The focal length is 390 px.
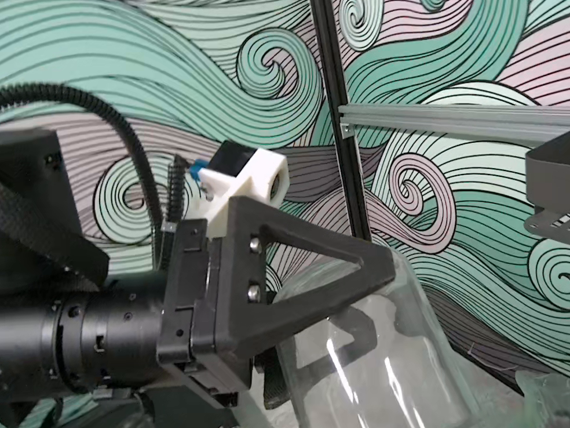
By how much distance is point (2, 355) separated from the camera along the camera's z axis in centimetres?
20.0

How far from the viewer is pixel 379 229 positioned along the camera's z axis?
778 millimetres

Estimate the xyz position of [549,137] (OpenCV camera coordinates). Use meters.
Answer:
(0.292, -0.079, 0.392)

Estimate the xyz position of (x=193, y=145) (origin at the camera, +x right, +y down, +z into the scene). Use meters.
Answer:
(-0.145, -0.107, 0.681)

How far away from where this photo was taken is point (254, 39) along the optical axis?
682 mm

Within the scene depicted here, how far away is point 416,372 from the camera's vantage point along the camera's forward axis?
0.170 metres

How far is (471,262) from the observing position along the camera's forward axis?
1.910 ft

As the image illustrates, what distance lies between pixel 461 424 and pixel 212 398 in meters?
0.118

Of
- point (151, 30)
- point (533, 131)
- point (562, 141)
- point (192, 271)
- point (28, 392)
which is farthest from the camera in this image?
point (151, 30)

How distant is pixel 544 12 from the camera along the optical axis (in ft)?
1.226

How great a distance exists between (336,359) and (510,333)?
19.77 inches

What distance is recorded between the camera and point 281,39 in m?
0.699

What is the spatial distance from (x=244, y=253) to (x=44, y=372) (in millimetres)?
109

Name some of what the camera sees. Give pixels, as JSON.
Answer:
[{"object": "clear round jar", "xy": [380, 409]}]

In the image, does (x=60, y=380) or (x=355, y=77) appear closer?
(x=60, y=380)

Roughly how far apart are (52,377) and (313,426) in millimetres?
124

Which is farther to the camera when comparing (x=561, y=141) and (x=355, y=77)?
(x=355, y=77)

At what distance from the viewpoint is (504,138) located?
0.465 meters
